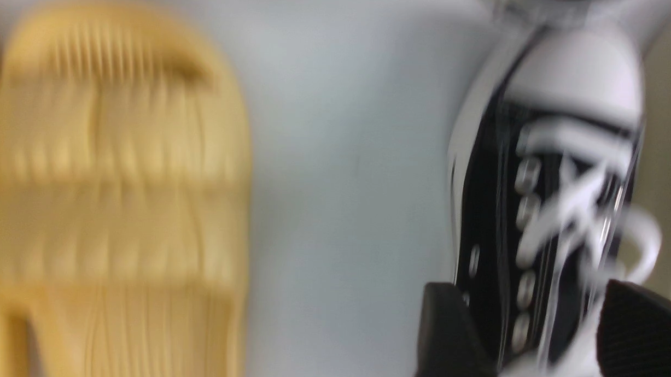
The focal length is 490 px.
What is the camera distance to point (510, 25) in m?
0.285

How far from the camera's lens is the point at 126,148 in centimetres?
20.6

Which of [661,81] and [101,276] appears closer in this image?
[101,276]

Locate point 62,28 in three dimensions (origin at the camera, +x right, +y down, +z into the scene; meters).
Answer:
(-0.117, -0.069, 0.216)

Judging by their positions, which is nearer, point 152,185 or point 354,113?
point 152,185

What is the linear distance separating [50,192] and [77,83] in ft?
0.172

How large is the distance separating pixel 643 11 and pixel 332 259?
0.240 meters

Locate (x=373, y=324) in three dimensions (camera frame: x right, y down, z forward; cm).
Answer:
(2.0, 7.3, 26.1)

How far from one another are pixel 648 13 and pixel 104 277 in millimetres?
329

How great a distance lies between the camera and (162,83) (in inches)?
8.71

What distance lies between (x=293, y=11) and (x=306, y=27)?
0.011 meters

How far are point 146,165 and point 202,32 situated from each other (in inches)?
3.61

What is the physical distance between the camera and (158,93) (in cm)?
22.1

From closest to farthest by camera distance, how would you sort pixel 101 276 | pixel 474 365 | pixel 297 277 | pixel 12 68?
1. pixel 474 365
2. pixel 101 276
3. pixel 12 68
4. pixel 297 277

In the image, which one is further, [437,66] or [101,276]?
[437,66]

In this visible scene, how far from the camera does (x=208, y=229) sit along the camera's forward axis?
0.210 metres

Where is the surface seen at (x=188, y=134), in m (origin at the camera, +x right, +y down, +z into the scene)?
(-0.064, -0.024, 0.217)

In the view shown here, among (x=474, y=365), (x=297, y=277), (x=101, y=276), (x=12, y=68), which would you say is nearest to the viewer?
(x=474, y=365)

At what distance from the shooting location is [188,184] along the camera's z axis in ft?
0.685

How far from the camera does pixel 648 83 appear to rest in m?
0.281

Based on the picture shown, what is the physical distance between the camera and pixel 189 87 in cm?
23.1

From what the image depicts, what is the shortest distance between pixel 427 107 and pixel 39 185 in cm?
18.9

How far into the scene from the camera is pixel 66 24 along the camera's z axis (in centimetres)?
21.6
